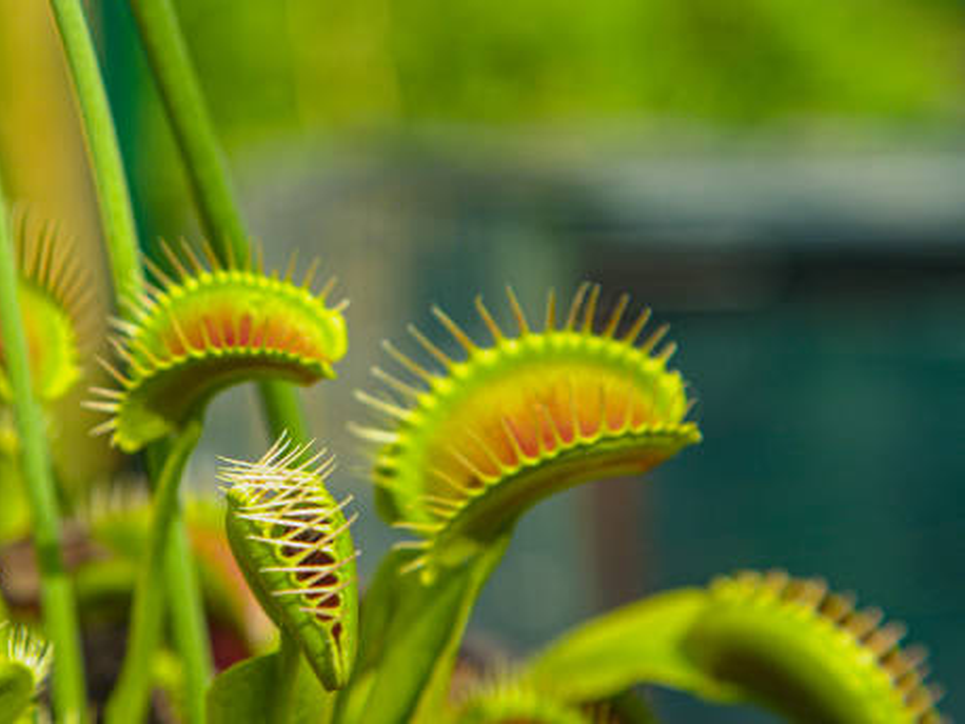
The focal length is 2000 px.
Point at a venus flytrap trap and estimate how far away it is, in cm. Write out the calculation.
Position in the image: (519, 419)
Opposite edges: (376, 483), (675, 348)
Size in pixels = sqrt((675 - 376)^2 + (483 - 348)^2) = 328 px
Real size ≈ 2.4 cm
Distance from the camera = focal length * real size / size in pixels = 2000 * 2.4 / 328 = 14.6 cm
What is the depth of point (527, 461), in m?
0.140
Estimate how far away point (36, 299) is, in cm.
16.4
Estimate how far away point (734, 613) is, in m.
0.162
